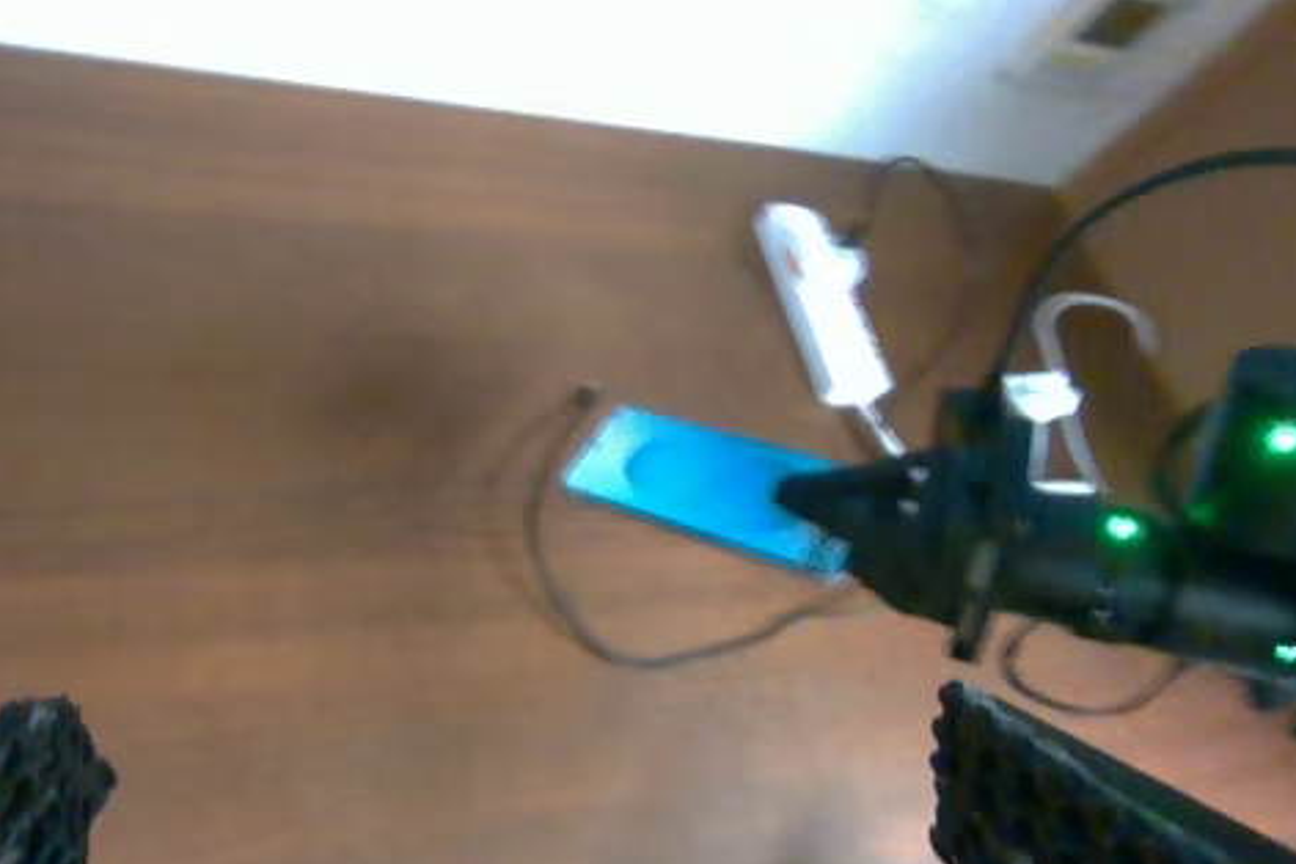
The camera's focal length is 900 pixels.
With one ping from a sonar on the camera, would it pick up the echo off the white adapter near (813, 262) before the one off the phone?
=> No.
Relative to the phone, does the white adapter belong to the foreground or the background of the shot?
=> The background.
